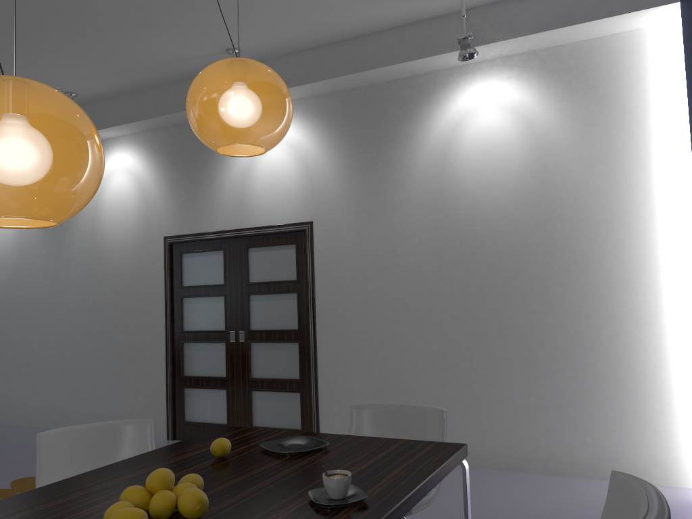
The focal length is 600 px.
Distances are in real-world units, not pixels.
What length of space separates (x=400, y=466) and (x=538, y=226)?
2991 mm

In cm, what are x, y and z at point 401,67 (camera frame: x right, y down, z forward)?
(45, -155, 486)

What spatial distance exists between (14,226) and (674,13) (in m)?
4.33

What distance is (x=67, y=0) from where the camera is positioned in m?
4.19

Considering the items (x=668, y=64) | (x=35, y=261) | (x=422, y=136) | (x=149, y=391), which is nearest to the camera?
(x=668, y=64)

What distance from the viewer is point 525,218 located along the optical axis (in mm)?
4574

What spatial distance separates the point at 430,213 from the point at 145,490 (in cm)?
367

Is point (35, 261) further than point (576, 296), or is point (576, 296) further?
point (35, 261)

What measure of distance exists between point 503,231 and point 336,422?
2.16 meters

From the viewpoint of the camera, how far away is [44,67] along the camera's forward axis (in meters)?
5.34

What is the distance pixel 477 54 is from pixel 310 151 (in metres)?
1.80

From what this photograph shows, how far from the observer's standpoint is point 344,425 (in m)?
5.17

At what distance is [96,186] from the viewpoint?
4.32 ft

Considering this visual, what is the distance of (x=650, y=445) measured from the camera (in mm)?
4133

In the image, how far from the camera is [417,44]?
4.71 m

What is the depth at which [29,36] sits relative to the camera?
471 cm

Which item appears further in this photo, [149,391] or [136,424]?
[149,391]

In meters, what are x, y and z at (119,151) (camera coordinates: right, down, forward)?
(-2.46, -1.18, 6.51)

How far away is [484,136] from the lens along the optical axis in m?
4.74

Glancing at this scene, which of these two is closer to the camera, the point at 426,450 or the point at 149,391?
the point at 426,450

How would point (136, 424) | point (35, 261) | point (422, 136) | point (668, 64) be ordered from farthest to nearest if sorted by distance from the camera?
point (35, 261), point (422, 136), point (668, 64), point (136, 424)

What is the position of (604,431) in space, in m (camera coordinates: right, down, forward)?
(1.84, 1.22, 4.26)

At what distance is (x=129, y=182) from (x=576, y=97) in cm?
452
